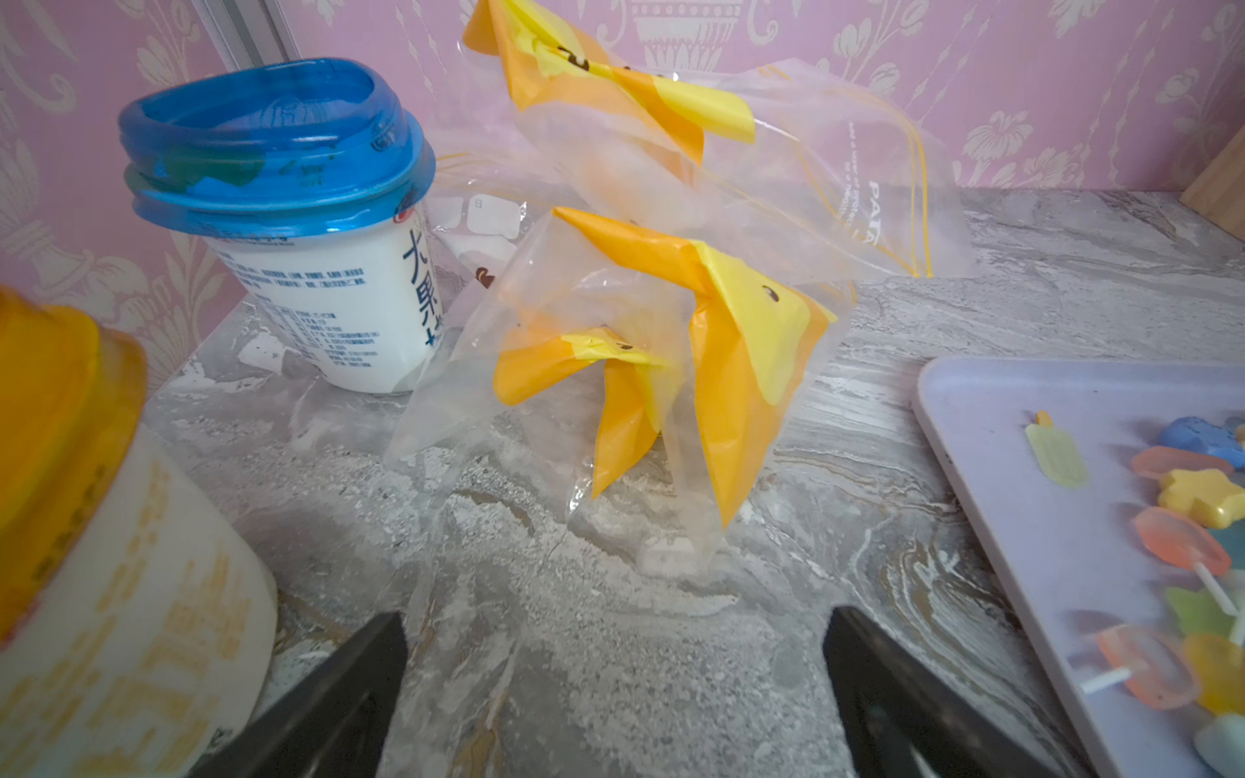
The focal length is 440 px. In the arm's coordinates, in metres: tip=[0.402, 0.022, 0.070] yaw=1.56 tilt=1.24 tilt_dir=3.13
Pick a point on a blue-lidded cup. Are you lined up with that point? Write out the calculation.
Blue-lidded cup: at (283, 160)
Spot straight below the gripper: (612, 693)
Offset right in the picture: about -0.106 m
Offset up in the picture: about 0.111 m
Picture right, in the arm's axes = (cos(yaw), sin(yaw)) = (cos(1.56), sin(1.56)) = (0.011, 1.000)
Picture up, in the arm's axes = (-sin(yaw), cos(yaw)) = (-1.000, 0.011)
Move = offset right * picture right + offset up * picture up = -0.106 * (0.011, 1.000) + 0.111 * (-1.000, 0.011) = (-0.112, -0.105) m
New position = tip + move = (0.402, 0.022) + (-0.112, -0.105) = (0.290, -0.083) m
Length of the move = sqrt((-0.112)^2 + (-0.105)^2) = 0.154 m
Lined up (within 0.02 m)? 0.154 >= 0.02, so no
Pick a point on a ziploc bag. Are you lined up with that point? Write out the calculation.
Ziploc bag: at (629, 336)
Spot straight below the gripper: (612, 693)
Offset right in the picture: about 0.004 m
Offset up in the picture: about 0.086 m
Picture right, in the arm's axes = (cos(yaw), sin(yaw)) = (cos(1.56), sin(1.56)) = (0.011, 1.000)
Picture up, in the arm's axes = (-sin(yaw), cos(yaw)) = (-1.000, 0.011)
Move = offset right * picture right + offset up * picture up = 0.004 * (0.011, 1.000) + 0.086 * (-1.000, 0.011) = (-0.086, 0.005) m
New position = tip + move = (0.402, 0.022) + (-0.086, 0.005) = (0.316, 0.027) m
Length of the move = sqrt((-0.086)^2 + 0.005^2) = 0.086 m
Lined up (within 0.02 m)? 0.086 >= 0.02, so no
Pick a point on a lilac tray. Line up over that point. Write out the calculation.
Lilac tray: at (1083, 579)
Spot straight below the gripper: (612, 693)
Offset right in the picture: about 0.170 m
Offset up in the picture: about 0.032 m
Picture right, in the arm's axes = (cos(yaw), sin(yaw)) = (cos(1.56), sin(1.56)) = (0.011, 1.000)
Picture up, in the arm's axes = (-sin(yaw), cos(yaw)) = (-1.000, 0.011)
Move = offset right * picture right + offset up * picture up = 0.170 * (0.011, 1.000) + 0.032 * (-1.000, 0.011) = (-0.030, 0.170) m
New position = tip + move = (0.402, 0.022) + (-0.030, 0.170) = (0.372, 0.192) m
Length of the move = sqrt((-0.030)^2 + 0.170^2) = 0.173 m
Already lined up (within 0.02 m)? 0.173 >= 0.02, so no
